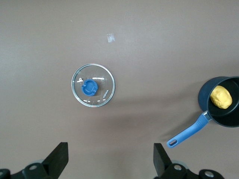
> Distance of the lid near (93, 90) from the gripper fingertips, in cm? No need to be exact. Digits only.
37
